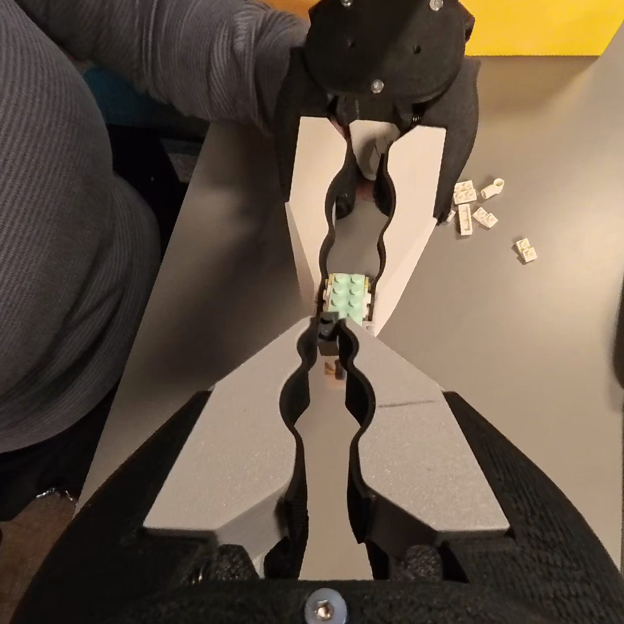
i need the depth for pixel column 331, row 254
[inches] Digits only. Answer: 11.8
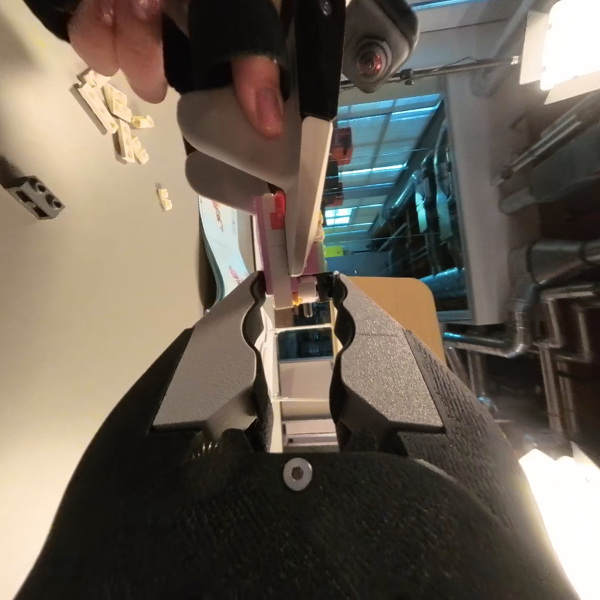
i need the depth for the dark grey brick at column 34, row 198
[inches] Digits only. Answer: 4.4
